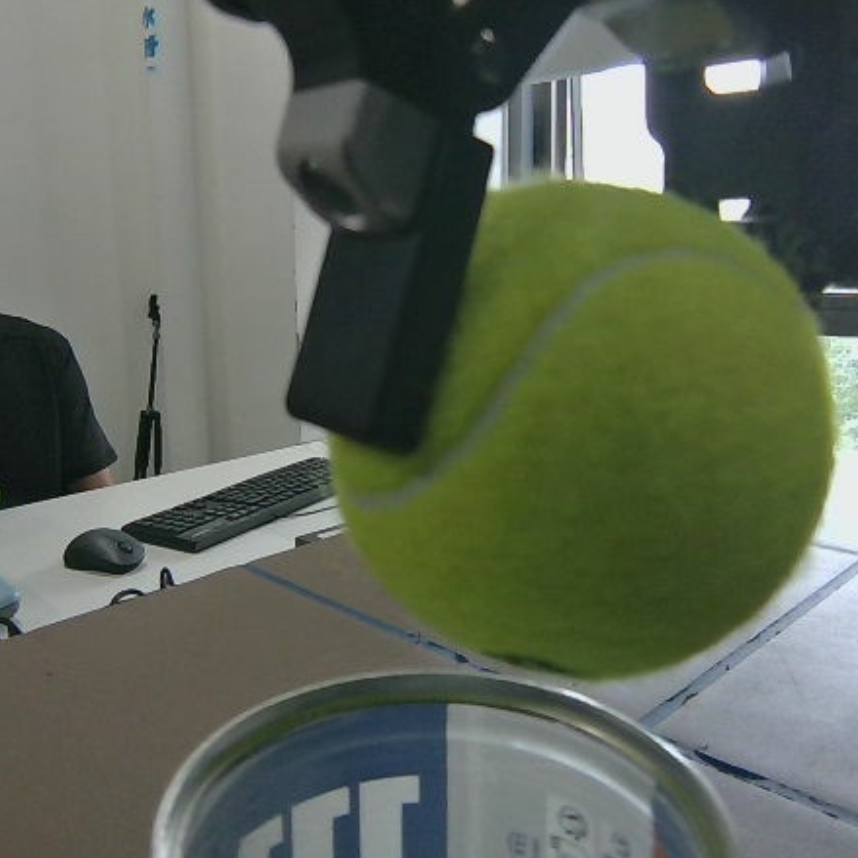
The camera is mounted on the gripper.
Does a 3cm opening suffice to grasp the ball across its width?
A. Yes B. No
B.
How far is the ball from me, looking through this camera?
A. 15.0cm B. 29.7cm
A.
